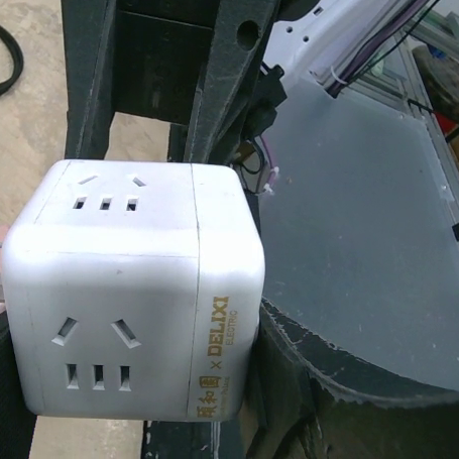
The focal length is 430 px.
the plug seen at [132, 271] width (mm):
56
the plug seen at [132, 271] distance from lens (mm):
91
